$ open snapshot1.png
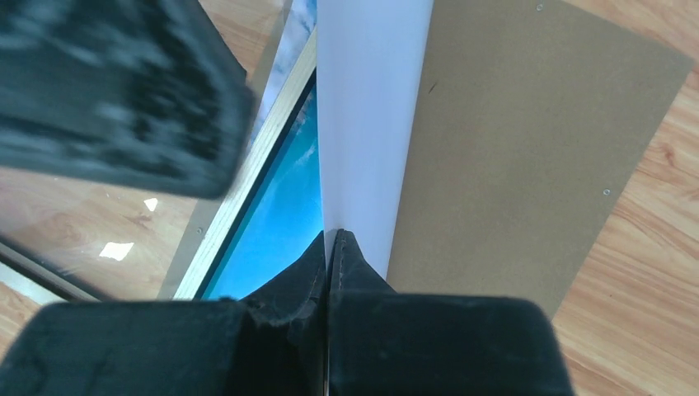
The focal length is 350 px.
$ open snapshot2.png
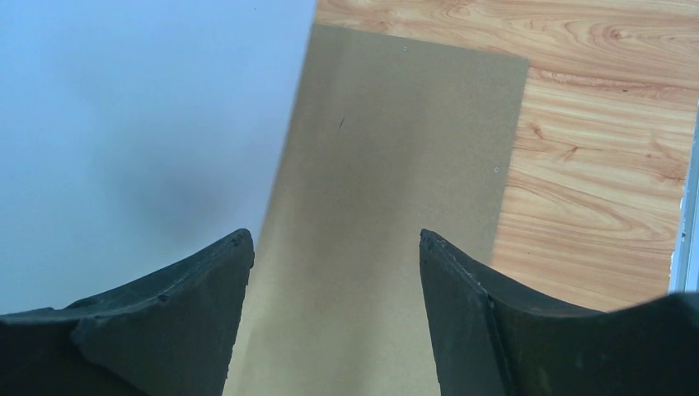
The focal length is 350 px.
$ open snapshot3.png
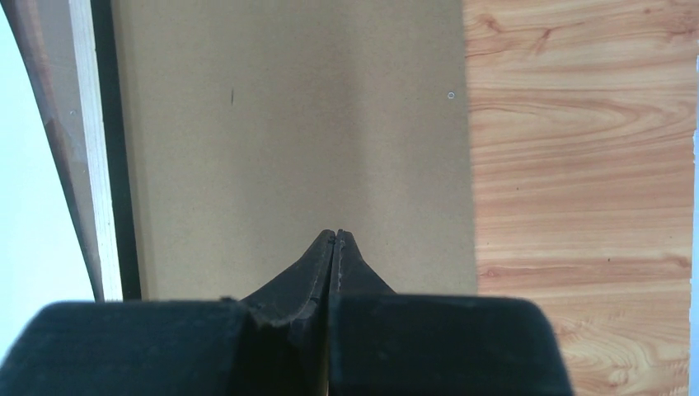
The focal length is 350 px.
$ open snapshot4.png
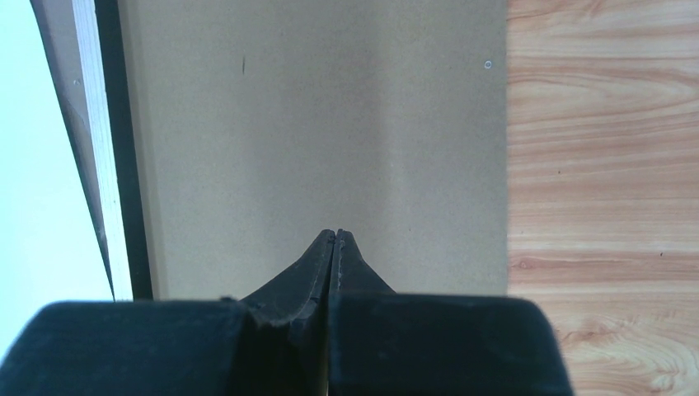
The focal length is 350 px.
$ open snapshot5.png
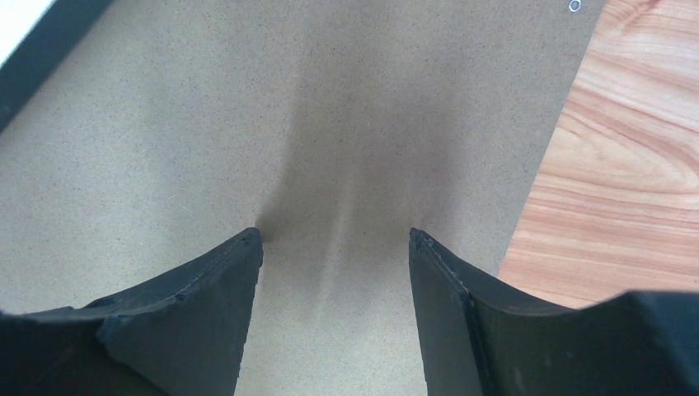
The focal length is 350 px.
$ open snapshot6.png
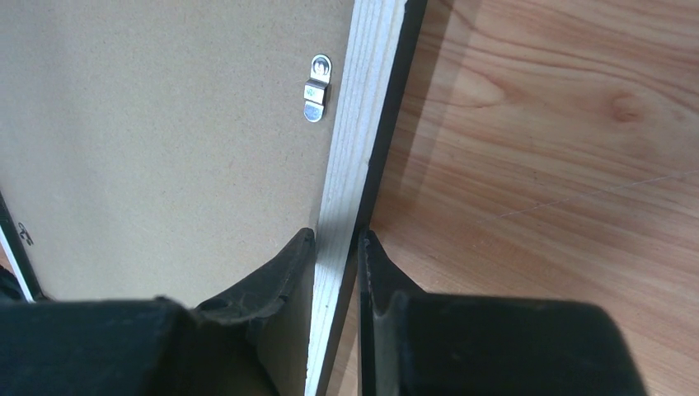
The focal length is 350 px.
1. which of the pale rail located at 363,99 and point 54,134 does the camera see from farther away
Point 54,134.
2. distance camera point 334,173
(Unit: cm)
Roughly 13.9 cm.
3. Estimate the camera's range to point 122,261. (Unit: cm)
Roughly 27.8 cm.
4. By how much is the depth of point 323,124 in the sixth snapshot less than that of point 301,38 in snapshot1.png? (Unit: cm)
14.3 cm.
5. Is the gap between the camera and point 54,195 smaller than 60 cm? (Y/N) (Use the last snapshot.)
Y.
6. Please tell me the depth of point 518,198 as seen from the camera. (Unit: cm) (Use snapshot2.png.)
Roughly 34.0 cm.
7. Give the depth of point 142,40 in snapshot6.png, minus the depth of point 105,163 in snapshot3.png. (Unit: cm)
-8.2 cm.
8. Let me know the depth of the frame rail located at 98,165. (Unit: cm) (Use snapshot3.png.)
Roughly 25.0 cm.
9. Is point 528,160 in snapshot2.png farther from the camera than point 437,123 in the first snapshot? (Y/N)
Y.
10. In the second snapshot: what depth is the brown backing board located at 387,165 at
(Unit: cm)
Roughly 35.1 cm.
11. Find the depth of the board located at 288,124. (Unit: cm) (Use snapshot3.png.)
Roughly 26.0 cm.
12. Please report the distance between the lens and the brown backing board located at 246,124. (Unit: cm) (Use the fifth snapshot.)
Roughly 13.9 cm.
